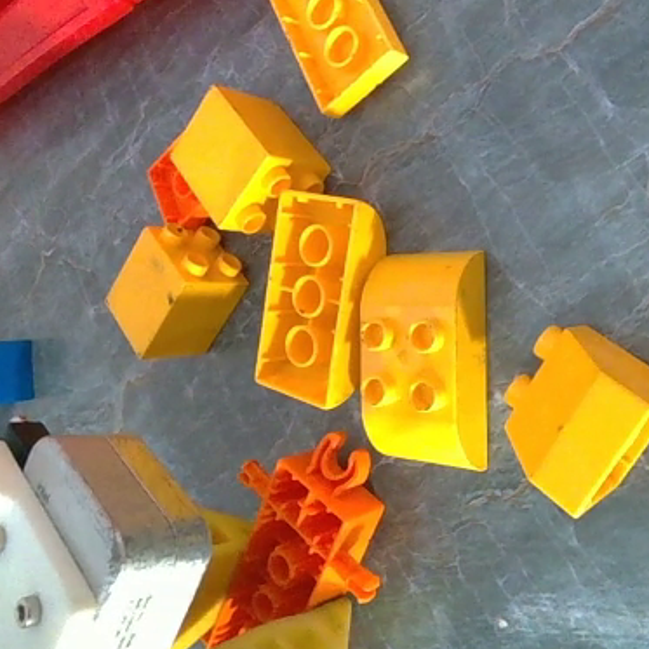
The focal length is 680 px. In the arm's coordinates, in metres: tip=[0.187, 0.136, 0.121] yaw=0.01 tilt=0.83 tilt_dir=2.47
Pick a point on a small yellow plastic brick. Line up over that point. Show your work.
Small yellow plastic brick: pixel (348, 47)
Going straight down, the gripper lands at: (561, 437)
Error right in the image ≈ -0.077 m
Error up in the image ≈ 0.112 m
Image right, in the arm's axes = (cos(yaw), sin(yaw)) = (cos(0.01), sin(0.01)) = (1.000, 0.010)
Image up, in the arm's axes = (-sin(yaw), cos(yaw)) = (-0.010, 1.000)
Move = error right * image right + error up * image up = -0.077 * (1.000, 0.010) + 0.112 * (-0.010, 1.000) = (-0.078, 0.111) m
Goal = tip + move = (0.187, 0.136) + (-0.078, 0.111) = (0.109, 0.247) m
Length of the move = sqrt((-0.078)^2 + 0.111^2) = 0.136 m
Lined up to begin with (within 0.02 m)? 0.136 >= 0.02, so no
